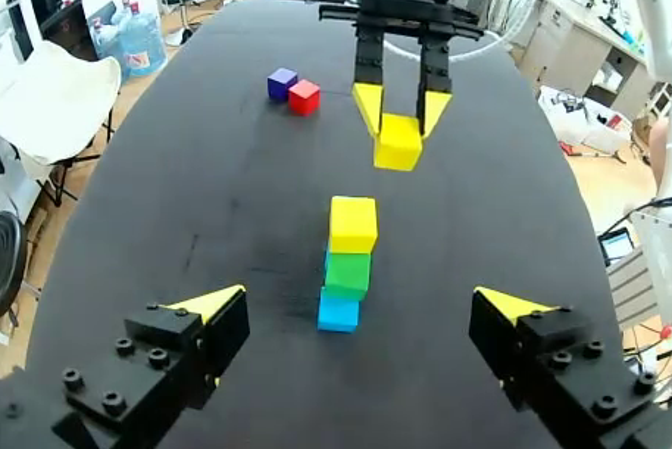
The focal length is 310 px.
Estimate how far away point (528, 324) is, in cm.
6.4
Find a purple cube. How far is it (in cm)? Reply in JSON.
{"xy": [283, 77], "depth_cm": 39.2}
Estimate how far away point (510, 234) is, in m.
0.325
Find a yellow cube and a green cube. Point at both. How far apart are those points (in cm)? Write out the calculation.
Yellow cube: pixel (352, 212), depth ≈ 21.3 cm
Green cube: pixel (349, 268), depth ≈ 21.6 cm
Difference in the image plane ≈ 4.1 cm
Depth difference = 21.6 − 21.3 = 0.3 cm
Straight-line distance = √(difference in the image plane² + depth difference²) = √(4.1² + 0.3²) = 4.1 cm
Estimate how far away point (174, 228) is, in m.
0.273
